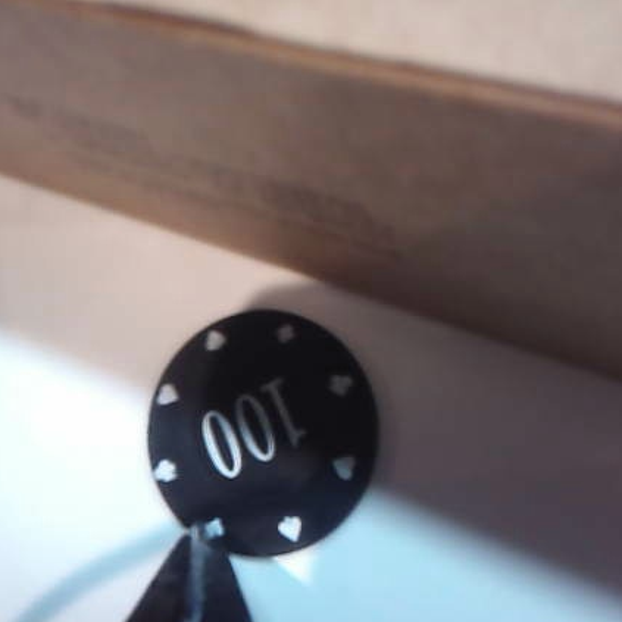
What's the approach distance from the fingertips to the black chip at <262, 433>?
about 0.016 m
